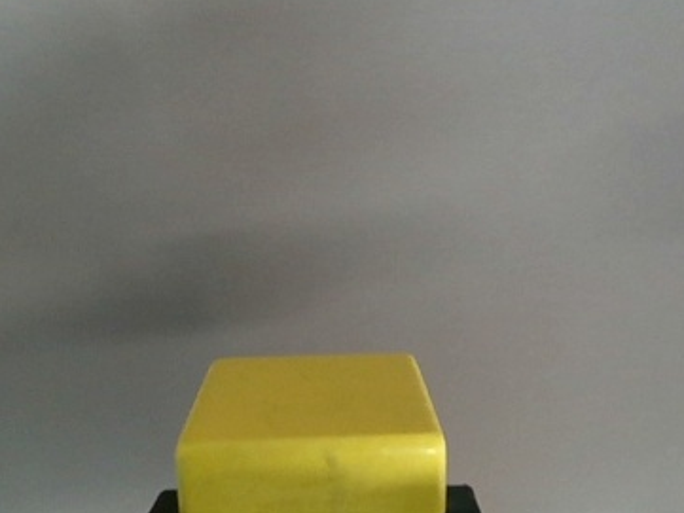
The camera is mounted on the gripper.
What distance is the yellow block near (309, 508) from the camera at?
133 millimetres
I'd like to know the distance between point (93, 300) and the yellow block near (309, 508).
261 millimetres
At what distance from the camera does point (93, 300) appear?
365 millimetres
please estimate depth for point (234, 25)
307 millimetres
